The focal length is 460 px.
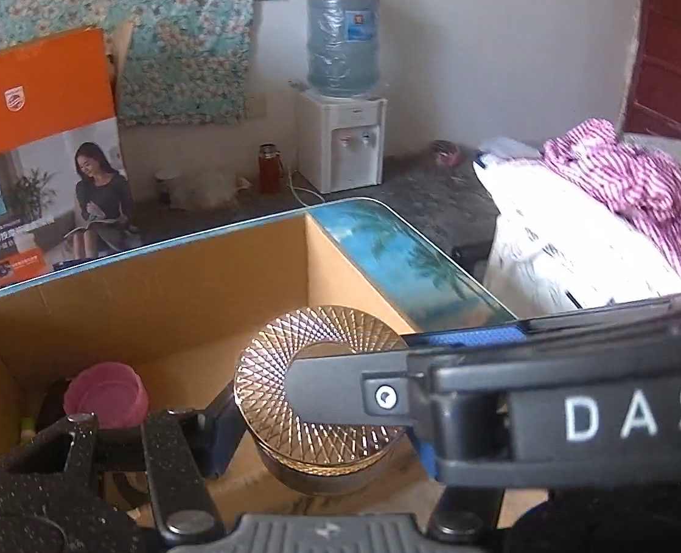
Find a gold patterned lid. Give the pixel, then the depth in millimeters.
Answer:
[265, 382], 131 millimeters

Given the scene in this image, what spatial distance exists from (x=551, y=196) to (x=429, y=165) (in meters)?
1.475

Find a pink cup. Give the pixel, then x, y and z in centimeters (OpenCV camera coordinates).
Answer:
(106,404), at (-19.9, 10.9, 34.0)

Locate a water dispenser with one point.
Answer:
(344, 137)

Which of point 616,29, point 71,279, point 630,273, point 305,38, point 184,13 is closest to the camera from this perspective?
point 71,279

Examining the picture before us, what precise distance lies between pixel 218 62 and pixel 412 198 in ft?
2.961

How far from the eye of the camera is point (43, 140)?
0.819m

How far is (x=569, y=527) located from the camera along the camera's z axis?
5.6 cm

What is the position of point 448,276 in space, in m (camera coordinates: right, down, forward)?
(0.127, 0.000, 0.524)

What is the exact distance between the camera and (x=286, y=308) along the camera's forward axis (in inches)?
17.49

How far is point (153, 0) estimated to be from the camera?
1.273 m

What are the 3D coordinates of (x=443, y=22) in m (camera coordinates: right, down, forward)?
(0.461, -1.118, 1.739)

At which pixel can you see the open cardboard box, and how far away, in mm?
(152, 307), 373 mm

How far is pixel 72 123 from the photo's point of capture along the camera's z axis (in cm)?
83.9

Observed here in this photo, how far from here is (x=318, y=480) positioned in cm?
12.5

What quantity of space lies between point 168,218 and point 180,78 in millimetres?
522

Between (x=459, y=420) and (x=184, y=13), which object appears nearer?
(x=459, y=420)

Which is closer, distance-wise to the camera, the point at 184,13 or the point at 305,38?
the point at 184,13

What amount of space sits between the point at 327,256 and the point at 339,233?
8.76 inches

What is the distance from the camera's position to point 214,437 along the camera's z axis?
116 mm

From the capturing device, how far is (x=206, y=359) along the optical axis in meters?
0.407
